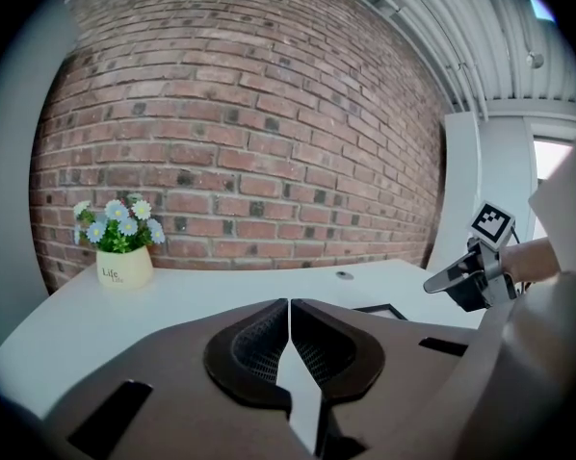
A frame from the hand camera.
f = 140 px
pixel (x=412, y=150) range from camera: 58.8 cm
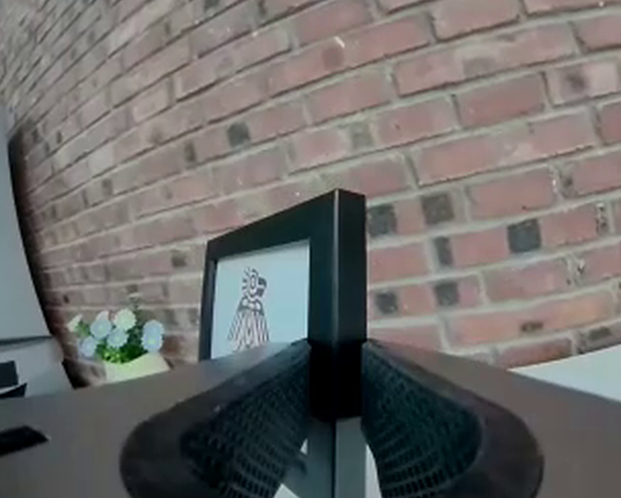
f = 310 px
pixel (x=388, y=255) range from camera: 40.6 cm
